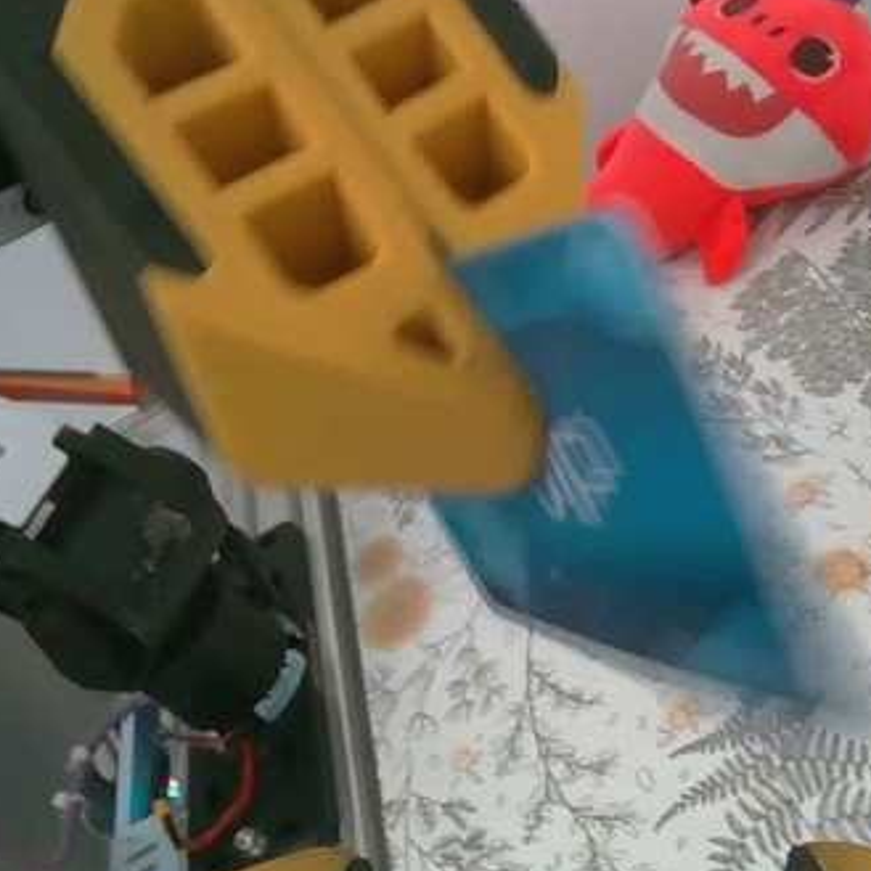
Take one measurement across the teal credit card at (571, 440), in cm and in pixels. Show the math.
True size ≈ 4.8 cm
Opposite edges: (480, 255), (685, 670)
Size in the image = sqrt((685 - 480)^2 + (670 - 255)^2) = 463 px
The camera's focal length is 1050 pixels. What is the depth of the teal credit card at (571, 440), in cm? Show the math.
Depth = focal length * true size / size in the image = 1050 * 4.8 / 463 = 10.9 cm
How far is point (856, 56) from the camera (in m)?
0.504
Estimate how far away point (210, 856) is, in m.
0.441
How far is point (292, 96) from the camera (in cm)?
10.2
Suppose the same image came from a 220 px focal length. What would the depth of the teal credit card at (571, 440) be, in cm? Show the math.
Depth = focal length * true size / size in the image = 220 * 4.8 / 463 = 2.3 cm
